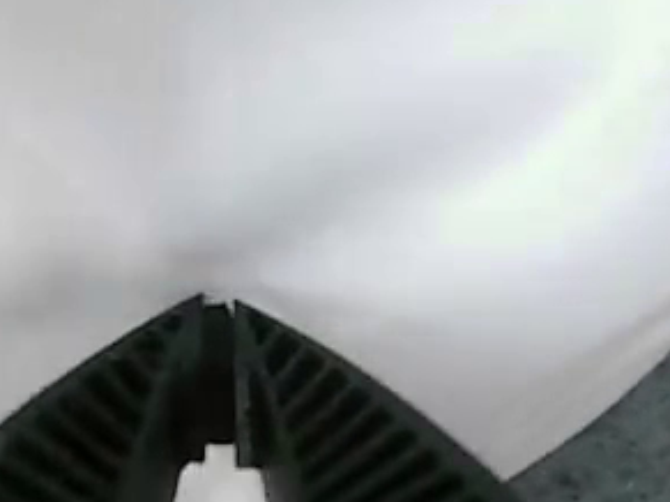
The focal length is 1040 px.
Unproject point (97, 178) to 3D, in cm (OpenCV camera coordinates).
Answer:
(-3.1, -0.9, 13.5)

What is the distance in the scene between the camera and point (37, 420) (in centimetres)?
10.7

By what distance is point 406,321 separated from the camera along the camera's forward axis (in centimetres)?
14.3

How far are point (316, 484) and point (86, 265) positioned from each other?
0.053m

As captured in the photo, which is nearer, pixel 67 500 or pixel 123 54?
pixel 67 500

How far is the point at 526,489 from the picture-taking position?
152 millimetres

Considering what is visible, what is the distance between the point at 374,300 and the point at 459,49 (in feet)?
0.117

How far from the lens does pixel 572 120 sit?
13.4 cm

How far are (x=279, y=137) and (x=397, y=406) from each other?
0.040m

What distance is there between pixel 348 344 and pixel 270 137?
0.102 ft

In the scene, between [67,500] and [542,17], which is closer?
[67,500]

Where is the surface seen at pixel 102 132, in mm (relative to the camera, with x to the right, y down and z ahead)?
(-30, -15, 133)

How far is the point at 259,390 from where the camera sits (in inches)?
4.64

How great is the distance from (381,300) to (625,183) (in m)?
0.035

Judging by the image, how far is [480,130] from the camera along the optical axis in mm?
134

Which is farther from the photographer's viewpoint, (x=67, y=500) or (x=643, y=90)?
(x=643, y=90)

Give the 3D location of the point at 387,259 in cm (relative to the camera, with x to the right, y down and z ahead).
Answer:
(0.7, 0.1, 14.0)

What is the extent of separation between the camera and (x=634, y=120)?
0.135 metres

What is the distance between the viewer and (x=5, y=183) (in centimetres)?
13.4

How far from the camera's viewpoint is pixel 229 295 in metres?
0.141
